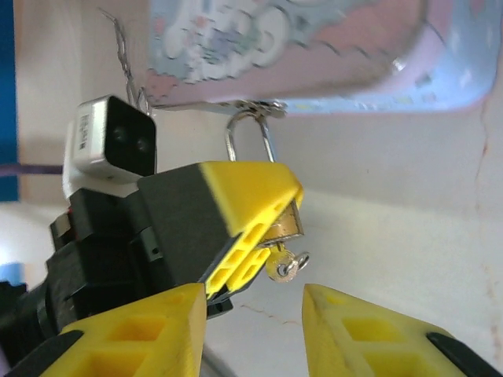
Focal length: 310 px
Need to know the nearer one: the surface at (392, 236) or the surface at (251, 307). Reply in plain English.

That's the surface at (392, 236).

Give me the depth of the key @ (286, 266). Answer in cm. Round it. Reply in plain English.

The depth is 14 centimeters.

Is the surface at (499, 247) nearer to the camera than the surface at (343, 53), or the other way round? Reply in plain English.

It looks like the surface at (343, 53) is nearer.

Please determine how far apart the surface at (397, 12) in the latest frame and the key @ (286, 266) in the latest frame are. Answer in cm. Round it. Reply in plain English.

approx 10 centimeters

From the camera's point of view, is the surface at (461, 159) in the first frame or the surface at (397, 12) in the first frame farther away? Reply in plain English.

The surface at (461, 159) in the first frame is further away.

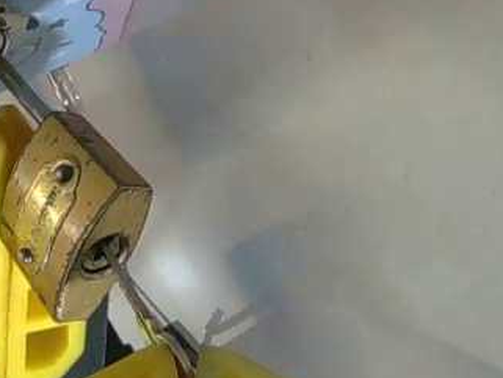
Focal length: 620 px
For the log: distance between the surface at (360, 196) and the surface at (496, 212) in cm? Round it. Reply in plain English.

Best guess: 3 centimeters.

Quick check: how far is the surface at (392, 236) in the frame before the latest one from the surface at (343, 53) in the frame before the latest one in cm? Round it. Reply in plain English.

Estimated: 10 centimeters.

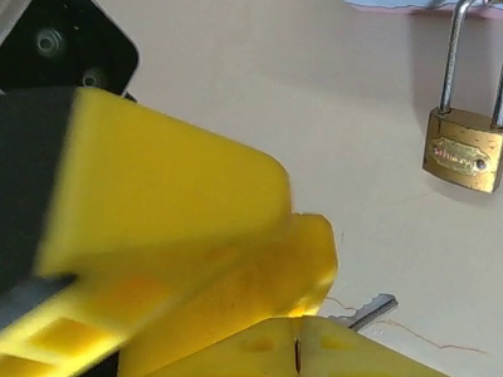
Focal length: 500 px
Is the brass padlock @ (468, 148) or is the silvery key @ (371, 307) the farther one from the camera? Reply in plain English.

Probably the silvery key.

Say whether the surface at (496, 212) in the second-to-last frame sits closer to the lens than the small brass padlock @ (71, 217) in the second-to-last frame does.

yes

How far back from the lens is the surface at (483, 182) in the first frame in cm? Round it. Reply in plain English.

Roughly 12 centimeters.

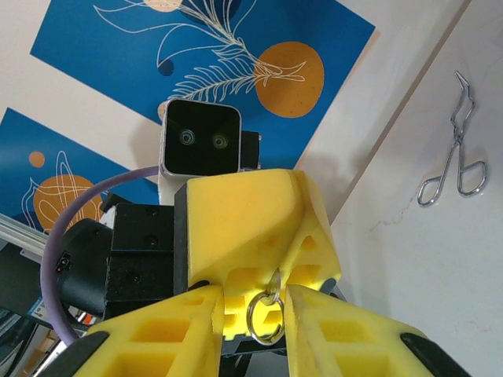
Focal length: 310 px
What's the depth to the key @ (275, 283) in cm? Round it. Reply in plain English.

About 9 centimeters.

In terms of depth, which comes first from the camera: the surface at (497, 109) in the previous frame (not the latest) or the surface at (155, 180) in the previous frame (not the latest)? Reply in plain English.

the surface at (155, 180) in the previous frame (not the latest)

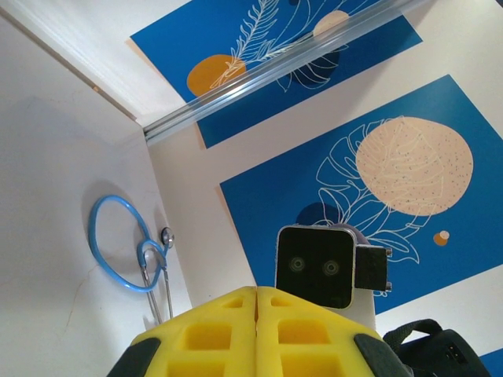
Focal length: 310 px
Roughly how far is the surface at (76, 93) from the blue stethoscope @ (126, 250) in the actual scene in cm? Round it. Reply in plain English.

Approximately 33 centimeters.

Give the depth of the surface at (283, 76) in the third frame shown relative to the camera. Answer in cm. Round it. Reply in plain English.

I'd estimate 26 centimeters.

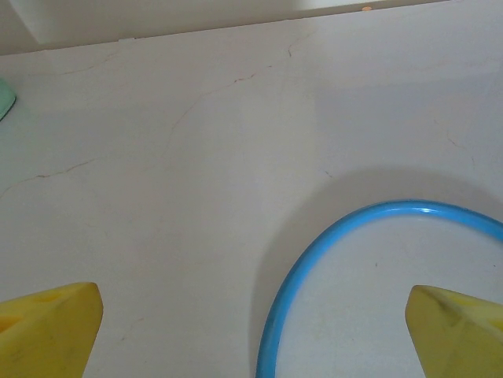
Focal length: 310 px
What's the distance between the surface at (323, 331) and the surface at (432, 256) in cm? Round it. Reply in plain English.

That's roughly 7 centimeters.

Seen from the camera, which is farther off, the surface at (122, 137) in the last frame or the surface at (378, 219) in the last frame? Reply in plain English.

Farther: the surface at (122, 137) in the last frame

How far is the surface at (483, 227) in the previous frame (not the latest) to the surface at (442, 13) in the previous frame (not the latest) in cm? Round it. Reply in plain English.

Just about 55 centimeters.

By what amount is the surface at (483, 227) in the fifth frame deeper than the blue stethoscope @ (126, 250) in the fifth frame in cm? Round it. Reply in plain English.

My estimate is 11 centimeters.

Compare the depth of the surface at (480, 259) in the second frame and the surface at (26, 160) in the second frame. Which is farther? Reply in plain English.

It would be the surface at (26, 160) in the second frame.

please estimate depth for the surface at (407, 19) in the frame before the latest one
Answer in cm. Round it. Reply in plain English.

Its depth is about 80 centimeters.

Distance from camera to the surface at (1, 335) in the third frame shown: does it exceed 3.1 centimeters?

yes

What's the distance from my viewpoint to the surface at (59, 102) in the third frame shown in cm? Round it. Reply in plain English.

I'd estimate 8 centimeters.

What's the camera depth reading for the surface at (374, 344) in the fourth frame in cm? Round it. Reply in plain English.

Roughly 6 centimeters.

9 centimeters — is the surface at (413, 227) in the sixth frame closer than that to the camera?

no

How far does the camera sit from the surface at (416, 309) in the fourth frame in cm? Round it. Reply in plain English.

Somewhere near 37 centimeters.

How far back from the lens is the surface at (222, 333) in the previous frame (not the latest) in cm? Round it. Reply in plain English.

Close to 7 centimeters.

